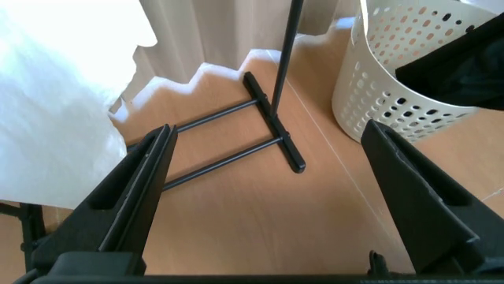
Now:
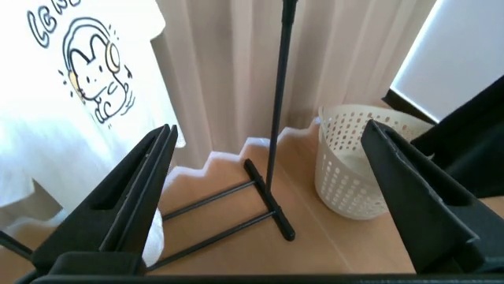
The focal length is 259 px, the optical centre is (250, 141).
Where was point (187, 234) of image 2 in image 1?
[171, 163]
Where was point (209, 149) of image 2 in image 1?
[199, 60]
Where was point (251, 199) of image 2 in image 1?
[251, 122]
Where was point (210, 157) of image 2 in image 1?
[200, 70]
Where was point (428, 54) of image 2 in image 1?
out of view
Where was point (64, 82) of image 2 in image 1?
out of view
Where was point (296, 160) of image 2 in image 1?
[309, 75]
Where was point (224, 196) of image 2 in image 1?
[218, 117]
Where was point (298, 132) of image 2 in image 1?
[312, 40]
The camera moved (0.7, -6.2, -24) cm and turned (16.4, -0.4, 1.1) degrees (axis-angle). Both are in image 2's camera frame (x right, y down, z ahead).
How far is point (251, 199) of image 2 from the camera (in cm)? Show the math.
Match in image 1: (251, 122)
Lens distortion: small
Corrected for the turn = (251, 122) rotated by (-16.4, 0.4, -1.1) degrees = (253, 197)
Shift in x = 253 - 251 = 2 px, too small to triangulate
Depth by eye ≈ 112.0 cm
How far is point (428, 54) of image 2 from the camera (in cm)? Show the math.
Match in image 1: out of view, so can't triangulate
Depth by eye ≈ 127.7 cm
